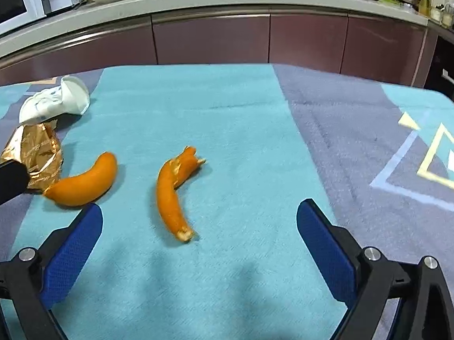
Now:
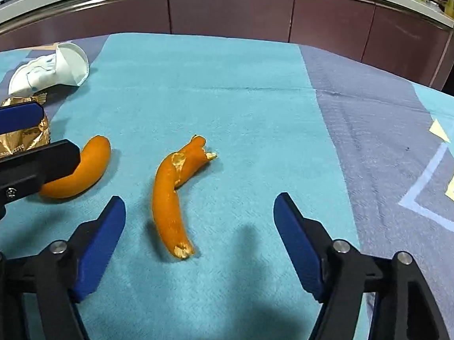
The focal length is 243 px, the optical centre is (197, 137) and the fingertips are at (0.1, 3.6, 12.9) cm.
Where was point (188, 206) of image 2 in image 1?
[186, 202]
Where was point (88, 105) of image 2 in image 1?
[92, 130]
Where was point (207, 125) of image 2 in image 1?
[198, 138]
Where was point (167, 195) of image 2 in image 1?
[168, 193]
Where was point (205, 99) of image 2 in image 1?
[194, 117]
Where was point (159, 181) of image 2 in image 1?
[160, 183]
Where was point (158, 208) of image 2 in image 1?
[162, 202]
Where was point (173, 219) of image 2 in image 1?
[174, 209]
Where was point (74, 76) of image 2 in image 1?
[78, 106]
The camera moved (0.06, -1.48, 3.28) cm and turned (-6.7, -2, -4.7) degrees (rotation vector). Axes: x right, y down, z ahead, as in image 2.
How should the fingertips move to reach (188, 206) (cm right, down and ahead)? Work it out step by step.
Same point in image 1: (186, 202)
Lens distortion: small
With the camera's turn undone = (186, 202) rotated by (6.7, 2, 4.7) degrees = (191, 172)
Shift in y = 172 - 206 = -34 px
Pixels from centre = 172 - 137 = 35 px
Depth = (focal length * move down - pixels from centre * move ahead) / shift = (243 * (-1.48) - 35 * 3.28) / (-34) = (-359.64 - 114.8) / (-34) = -474.44 / (-34) = 14.0 cm
Right of the camera = (x - centre x) * depth / focal length = (188 - 197) * 14.0 / 243 = -0.5 cm
Down from the camera = (y - centre y) * depth / focal length = (206 - 137) * 14.0 / 243 = 4.0 cm
From the fingertips = (right, down, depth) - fingertips = (-0.5, 4.0, 14.0) - (0.1, 3.6, 12.9) = (-0.6, 0.4, 1.1) cm
Between the fingers? maybe
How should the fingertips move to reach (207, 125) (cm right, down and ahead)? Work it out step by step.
Same point in image 1: (198, 138)
Lens distortion: small
With the camera's turn undone = (198, 138) rotated by (6.7, 2, 4.7) degrees = (208, 110)
Shift in y = 110 - 125 = -15 px
Pixels from centre = 110 - 137 = -27 px
Depth = (focal length * move down - pixels from centre * move ahead) / shift = (243 * (-1.48) - (-27) * 3.28) / (-15) = (-359.64 - (-88.56)) / (-15) = -271.08 / (-15) = 18.1 cm
Right of the camera = (x - centre x) * depth / focal length = (207 - 197) * 18.1 / 243 = 0.7 cm
Down from the camera = (y - centre y) * depth / focal length = (125 - 137) * 18.1 / 243 = -0.9 cm
From the fingertips = (right, down, depth) - fingertips = (0.7, -0.9, 18.1) - (0.1, 3.6, 12.9) = (0.6, -4.5, 5.2) cm
Between the fingers? no
